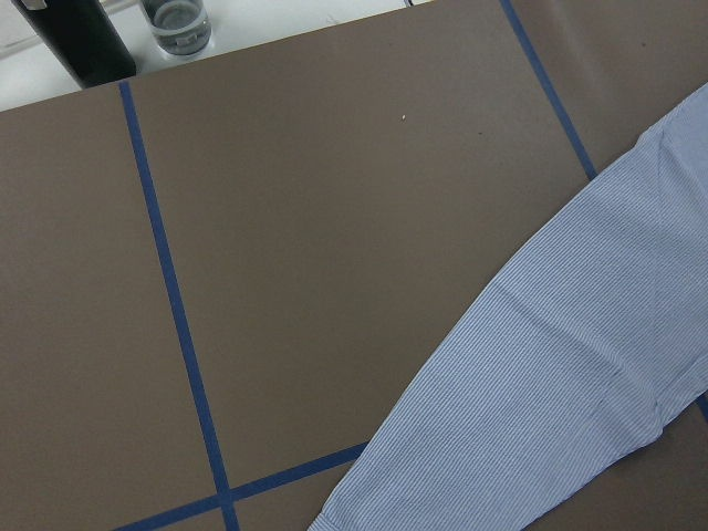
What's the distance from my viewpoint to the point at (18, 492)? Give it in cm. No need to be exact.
40 centimetres
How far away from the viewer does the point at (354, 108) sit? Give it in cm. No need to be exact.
50 centimetres
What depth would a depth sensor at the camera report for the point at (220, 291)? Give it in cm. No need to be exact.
45 centimetres
